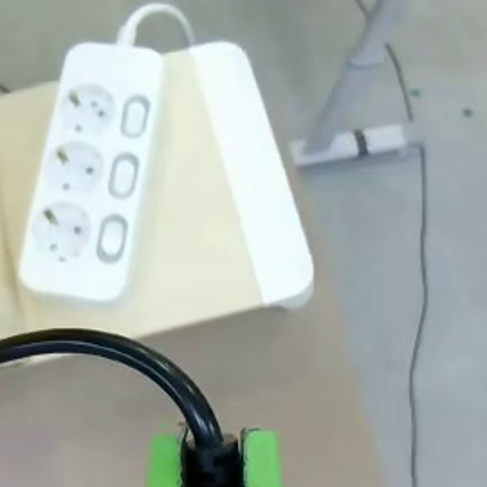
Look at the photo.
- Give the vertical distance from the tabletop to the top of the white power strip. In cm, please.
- Its top is 9cm up.
